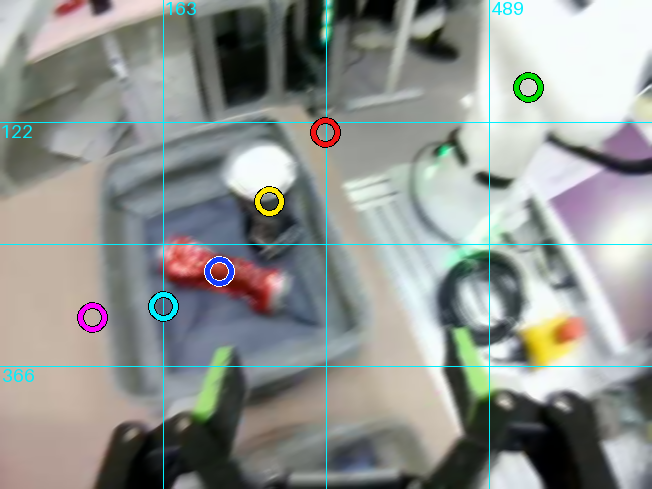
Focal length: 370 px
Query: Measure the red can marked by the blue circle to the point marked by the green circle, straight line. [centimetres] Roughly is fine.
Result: 37cm
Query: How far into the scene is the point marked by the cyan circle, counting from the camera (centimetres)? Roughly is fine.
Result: 36cm
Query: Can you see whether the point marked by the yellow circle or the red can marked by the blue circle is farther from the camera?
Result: the red can marked by the blue circle
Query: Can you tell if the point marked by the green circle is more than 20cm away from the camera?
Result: yes
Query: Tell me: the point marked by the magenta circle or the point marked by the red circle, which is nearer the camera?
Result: the point marked by the magenta circle
